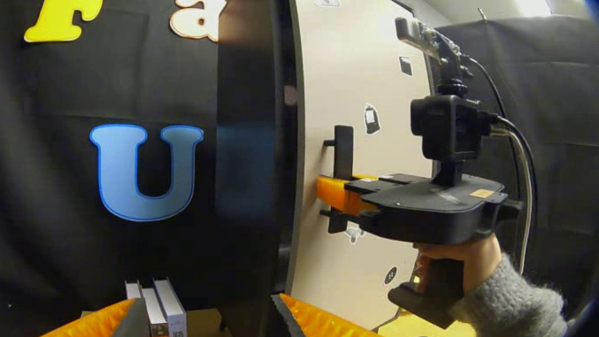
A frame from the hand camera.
**Range to pixel x=218, y=206? Report lengths in cm.**
65.2 centimeters

**Need to know if the slim black upright handle at x=343, y=149 is further from the camera than pixel x=383, y=103.**
No

**In this picture, how far from the camera is pixel x=402, y=249? Report lengths in cm.**
53.7 centimeters

**Quick one: pixel x=161, y=188 or pixel x=364, y=159, which is farther out from the camera?**
Pixel x=161, y=188

**Depth comparison between pixel x=154, y=53 and pixel x=257, y=90: which is farther?**
Pixel x=154, y=53

**What's the as-the-crow-flies distance from the slim black upright handle at x=343, y=149 to pixel x=402, y=249? Report lengths in cm.**
32.5 centimeters

**what's the real distance pixel x=154, y=53 to pixel x=364, y=159
Report lengths in cm.**
64.8 centimeters

